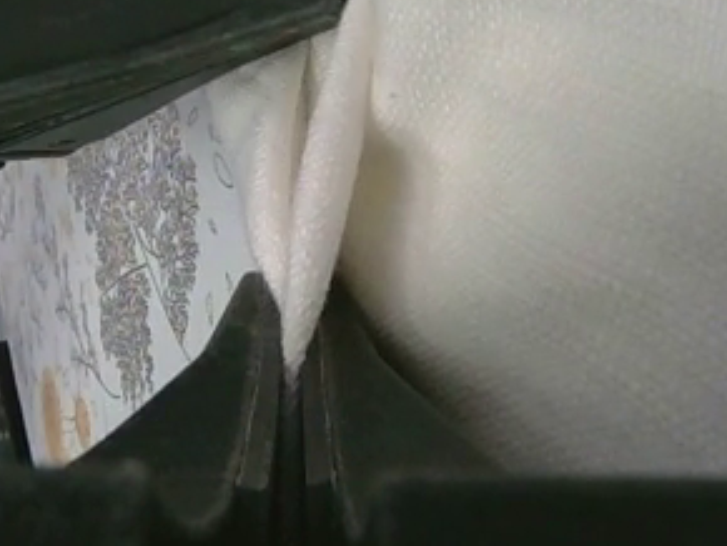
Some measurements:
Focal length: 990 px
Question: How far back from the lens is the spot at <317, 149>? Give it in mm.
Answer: It's roughly 136 mm from the lens.

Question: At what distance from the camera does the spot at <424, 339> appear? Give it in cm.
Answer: It's about 13.2 cm away.

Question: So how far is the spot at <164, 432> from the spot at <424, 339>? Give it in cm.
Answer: ~5.2 cm

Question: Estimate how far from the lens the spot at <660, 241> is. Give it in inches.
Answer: Looks like 3.8 in.

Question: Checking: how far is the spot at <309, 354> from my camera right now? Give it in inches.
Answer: 4.3 in, roughly.

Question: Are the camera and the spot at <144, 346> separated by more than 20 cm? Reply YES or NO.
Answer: YES

